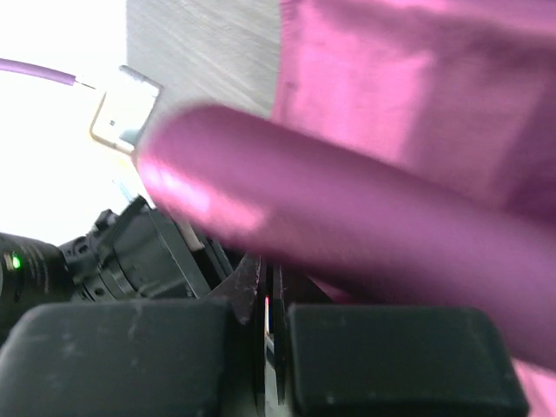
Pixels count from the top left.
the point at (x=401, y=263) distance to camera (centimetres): 10.0
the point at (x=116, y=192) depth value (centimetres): 68.3
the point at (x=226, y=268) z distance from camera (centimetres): 21.8
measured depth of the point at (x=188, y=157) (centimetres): 10.6
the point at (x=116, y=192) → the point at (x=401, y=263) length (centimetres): 68.9
